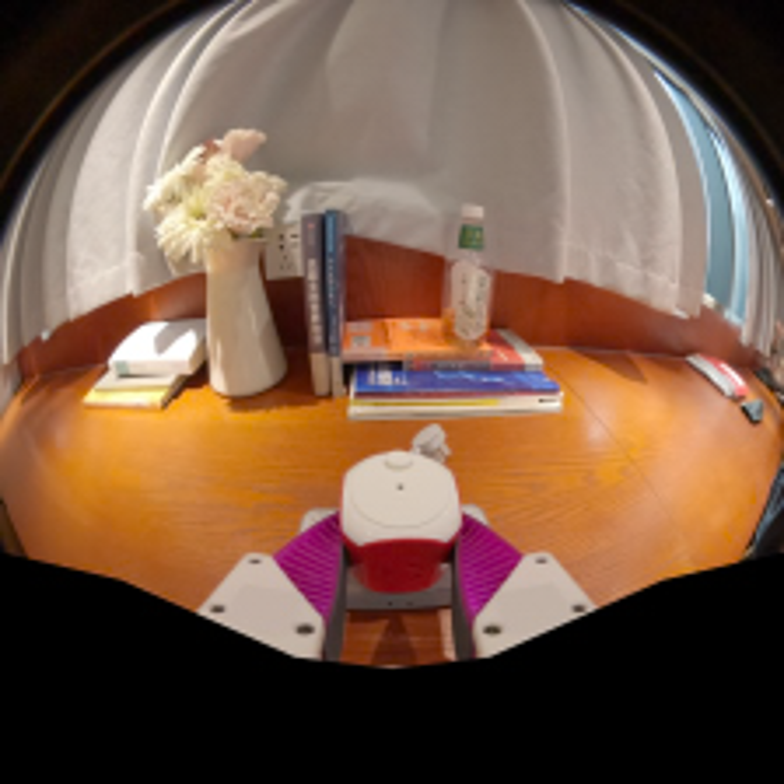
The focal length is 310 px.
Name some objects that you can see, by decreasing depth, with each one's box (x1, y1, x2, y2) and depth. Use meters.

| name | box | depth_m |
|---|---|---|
| book | [343, 318, 494, 364] | 0.452 |
| book | [406, 329, 542, 371] | 0.450 |
| white wall outlet | [266, 224, 304, 280] | 0.428 |
| book | [108, 318, 206, 378] | 0.407 |
| book | [354, 364, 560, 402] | 0.397 |
| white flower vase | [206, 242, 287, 396] | 0.384 |
| clear plastic bottle | [441, 203, 494, 350] | 0.375 |
| book | [301, 214, 332, 396] | 0.296 |
| book | [326, 210, 346, 396] | 0.294 |
| flower bouquet | [144, 130, 287, 396] | 0.238 |

